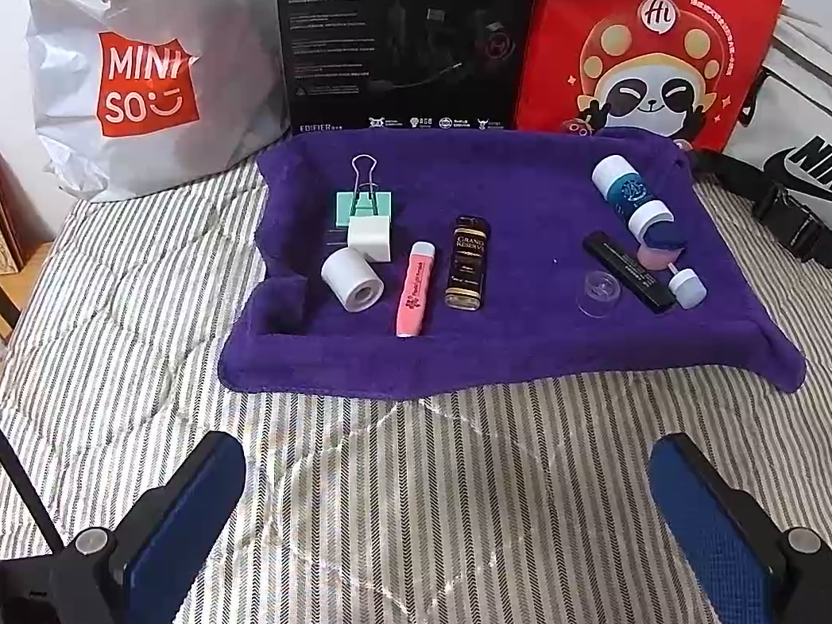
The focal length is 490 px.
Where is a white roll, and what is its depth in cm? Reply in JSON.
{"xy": [352, 280], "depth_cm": 29.5}
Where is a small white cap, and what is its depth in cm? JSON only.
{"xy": [687, 290], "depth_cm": 31.9}
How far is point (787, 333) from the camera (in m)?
0.329
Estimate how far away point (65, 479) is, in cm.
22.1
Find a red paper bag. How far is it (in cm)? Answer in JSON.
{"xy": [655, 8], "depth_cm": 33.3}
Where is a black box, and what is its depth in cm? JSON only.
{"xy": [408, 14], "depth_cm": 34.5}
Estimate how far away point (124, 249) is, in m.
0.340
